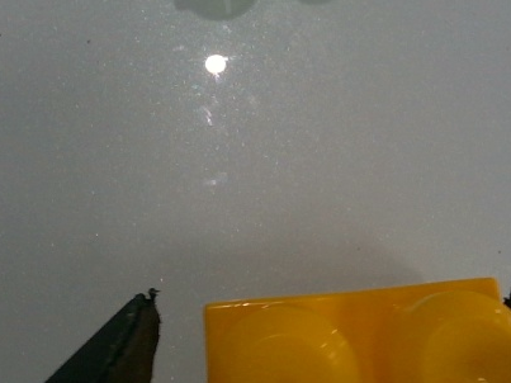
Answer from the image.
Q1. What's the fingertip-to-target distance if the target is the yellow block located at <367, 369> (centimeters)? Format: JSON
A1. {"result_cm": 1.8}

